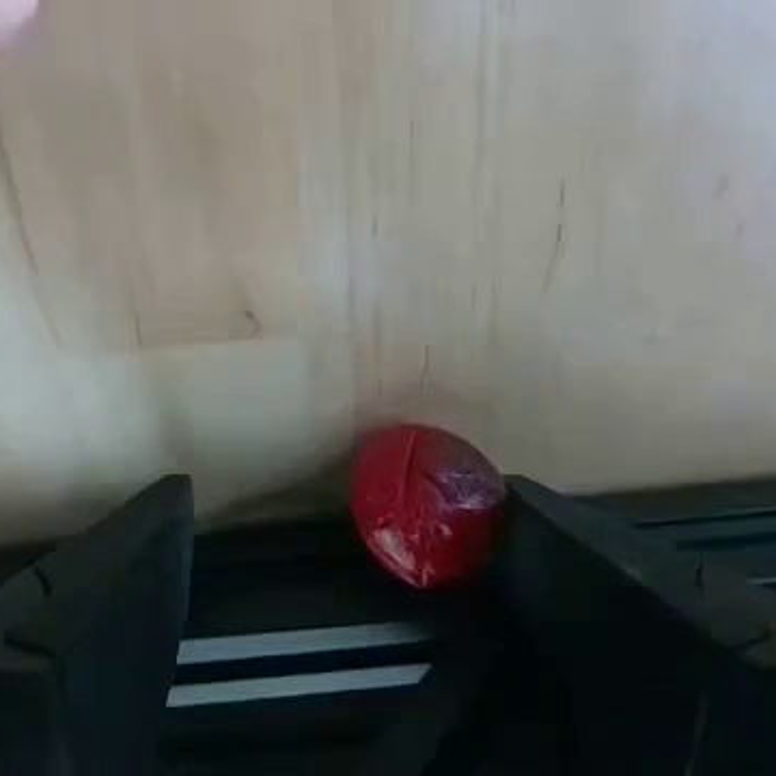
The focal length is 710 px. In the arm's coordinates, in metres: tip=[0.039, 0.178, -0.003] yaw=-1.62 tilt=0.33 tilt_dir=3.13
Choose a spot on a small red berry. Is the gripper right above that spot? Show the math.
Small red berry: at (427, 503)
Spot straight below the gripper: (362, 504)
Offset right in the picture ≈ 0.008 m
Offset up in the picture ≈ 0.009 m
Picture right, in the arm's axes = (cos(yaw), sin(yaw)) = (cos(-1.62), sin(-1.62)) = (-0.049, -0.999)
Picture up, in the arm's axes = (-sin(yaw), cos(yaw)) = (0.999, -0.049)
Move = offset right × picture right + offset up × picture up = 0.008 × (-0.049, -0.999) + 0.009 × (0.999, -0.049) = (0.009, -0.008) m
Goal = tip + move = (0.039, 0.178) + (0.009, -0.008) = (0.048, 0.170) m
Distance to move = √(0.009² + (-0.008)²) = 0.012 m
Lined up (within 0.02 m)? 0.012 < 0.02, so yes
